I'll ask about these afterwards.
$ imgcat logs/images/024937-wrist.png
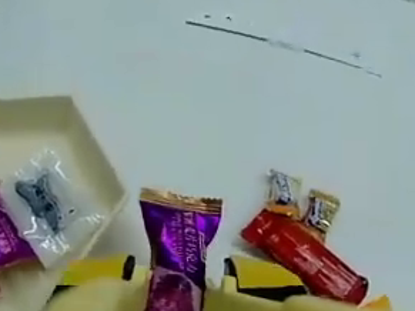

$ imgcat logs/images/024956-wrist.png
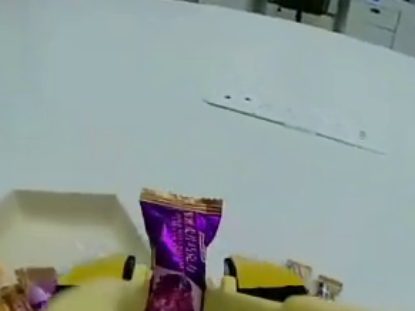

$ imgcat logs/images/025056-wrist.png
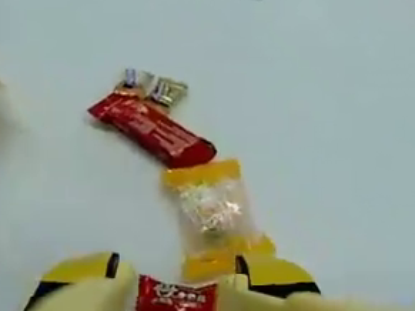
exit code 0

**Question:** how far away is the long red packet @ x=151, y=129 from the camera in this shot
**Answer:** 20.3 cm

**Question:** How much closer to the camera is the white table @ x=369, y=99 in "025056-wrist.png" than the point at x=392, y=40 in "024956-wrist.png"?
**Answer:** 152.0 cm

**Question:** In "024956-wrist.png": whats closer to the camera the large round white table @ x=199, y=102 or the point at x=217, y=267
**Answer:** The point at x=217, y=267

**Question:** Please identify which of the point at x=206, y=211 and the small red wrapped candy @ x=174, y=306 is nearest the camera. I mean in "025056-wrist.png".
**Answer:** The small red wrapped candy @ x=174, y=306

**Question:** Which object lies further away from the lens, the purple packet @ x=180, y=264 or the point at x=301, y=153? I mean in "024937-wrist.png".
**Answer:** The point at x=301, y=153

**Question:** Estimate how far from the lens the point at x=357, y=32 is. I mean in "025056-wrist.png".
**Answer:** 36.3 cm

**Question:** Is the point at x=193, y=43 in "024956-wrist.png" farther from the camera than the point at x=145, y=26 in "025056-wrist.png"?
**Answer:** Yes

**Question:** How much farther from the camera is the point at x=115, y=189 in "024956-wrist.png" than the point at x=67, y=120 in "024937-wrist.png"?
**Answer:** 9.4 cm

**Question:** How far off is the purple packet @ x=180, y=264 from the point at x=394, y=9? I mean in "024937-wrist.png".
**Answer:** 81.1 cm

